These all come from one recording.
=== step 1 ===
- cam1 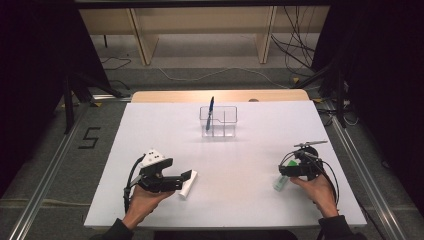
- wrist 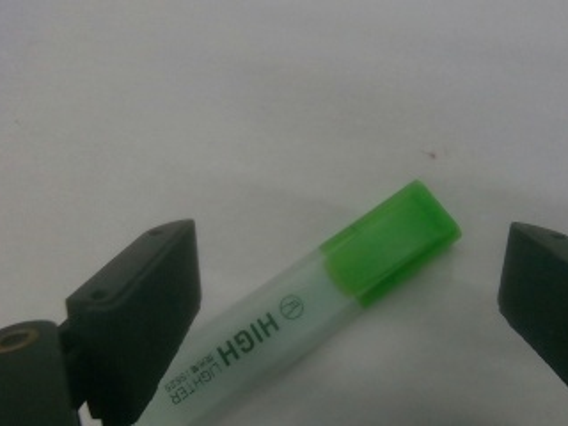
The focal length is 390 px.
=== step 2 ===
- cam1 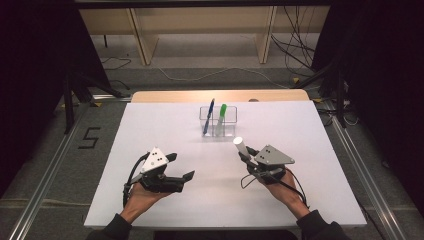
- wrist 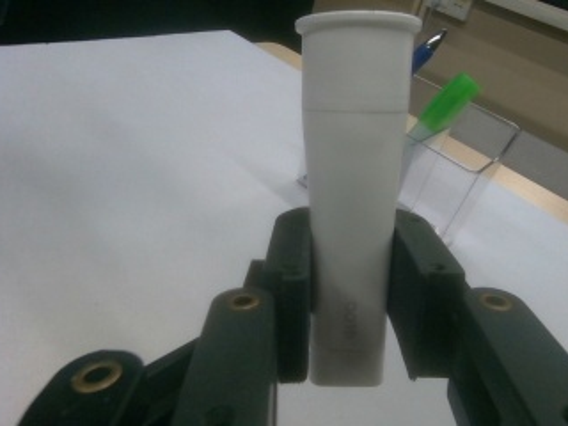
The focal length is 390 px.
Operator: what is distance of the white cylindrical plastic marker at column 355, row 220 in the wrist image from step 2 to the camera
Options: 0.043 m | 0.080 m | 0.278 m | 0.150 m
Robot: 0.080 m
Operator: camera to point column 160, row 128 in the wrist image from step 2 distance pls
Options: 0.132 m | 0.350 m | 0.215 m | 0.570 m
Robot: 0.350 m
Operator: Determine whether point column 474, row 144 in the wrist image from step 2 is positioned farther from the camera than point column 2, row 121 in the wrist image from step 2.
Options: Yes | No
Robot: No
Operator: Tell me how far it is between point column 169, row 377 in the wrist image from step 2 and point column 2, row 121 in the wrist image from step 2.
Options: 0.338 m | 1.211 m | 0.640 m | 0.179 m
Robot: 0.338 m
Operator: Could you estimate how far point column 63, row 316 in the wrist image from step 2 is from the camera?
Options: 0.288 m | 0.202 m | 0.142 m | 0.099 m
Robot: 0.202 m
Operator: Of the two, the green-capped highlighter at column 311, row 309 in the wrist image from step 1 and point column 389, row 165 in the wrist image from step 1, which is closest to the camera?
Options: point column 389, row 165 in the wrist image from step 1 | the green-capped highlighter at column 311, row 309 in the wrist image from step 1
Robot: the green-capped highlighter at column 311, row 309 in the wrist image from step 1
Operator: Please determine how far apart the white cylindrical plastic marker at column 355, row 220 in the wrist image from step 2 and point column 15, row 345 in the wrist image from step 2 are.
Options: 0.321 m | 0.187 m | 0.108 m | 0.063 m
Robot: 0.187 m
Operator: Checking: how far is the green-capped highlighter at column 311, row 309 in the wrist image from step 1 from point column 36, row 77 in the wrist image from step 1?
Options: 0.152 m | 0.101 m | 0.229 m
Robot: 0.152 m
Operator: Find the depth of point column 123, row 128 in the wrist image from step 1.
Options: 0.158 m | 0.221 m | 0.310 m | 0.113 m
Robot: 0.158 m
